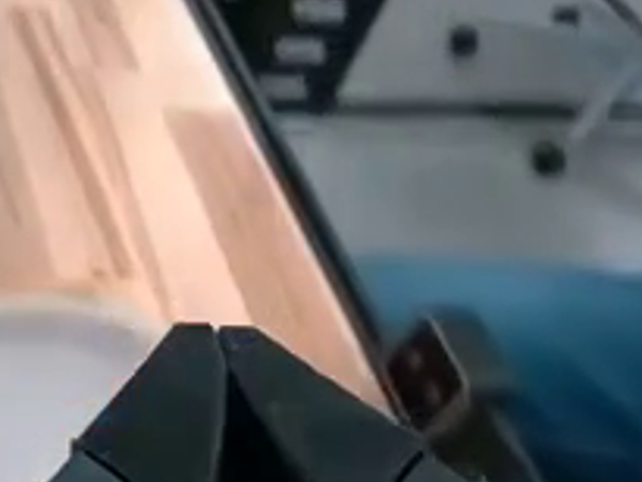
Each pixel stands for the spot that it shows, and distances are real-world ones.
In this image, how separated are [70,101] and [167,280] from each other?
0.429ft

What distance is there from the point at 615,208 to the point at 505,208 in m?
0.290

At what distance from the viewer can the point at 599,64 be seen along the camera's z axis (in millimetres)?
2764

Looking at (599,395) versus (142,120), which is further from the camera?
(599,395)

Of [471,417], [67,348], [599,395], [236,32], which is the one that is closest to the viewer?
[67,348]

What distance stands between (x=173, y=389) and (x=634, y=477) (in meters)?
0.620

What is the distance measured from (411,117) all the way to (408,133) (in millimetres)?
68

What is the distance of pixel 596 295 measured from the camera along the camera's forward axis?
28.09 inches

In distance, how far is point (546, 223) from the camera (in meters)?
2.195

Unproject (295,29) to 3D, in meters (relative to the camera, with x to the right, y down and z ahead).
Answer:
(-0.023, -0.174, 0.839)

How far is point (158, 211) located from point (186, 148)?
0.056m

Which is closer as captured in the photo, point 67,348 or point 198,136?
point 67,348

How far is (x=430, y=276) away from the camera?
0.641m

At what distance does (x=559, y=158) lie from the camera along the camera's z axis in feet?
7.831

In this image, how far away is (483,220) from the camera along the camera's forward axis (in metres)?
2.127

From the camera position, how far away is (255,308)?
0.492m

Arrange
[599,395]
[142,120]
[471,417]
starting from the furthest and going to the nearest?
[599,395]
[142,120]
[471,417]

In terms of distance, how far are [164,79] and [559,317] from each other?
0.960 feet

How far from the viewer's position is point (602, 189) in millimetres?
2370

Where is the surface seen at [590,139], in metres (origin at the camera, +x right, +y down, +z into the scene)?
(0.604, -0.239, 2.501)

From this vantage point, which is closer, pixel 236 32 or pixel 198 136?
pixel 198 136

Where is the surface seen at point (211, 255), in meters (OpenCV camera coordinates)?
(-0.056, 0.007, 0.506)

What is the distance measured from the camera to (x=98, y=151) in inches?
20.69
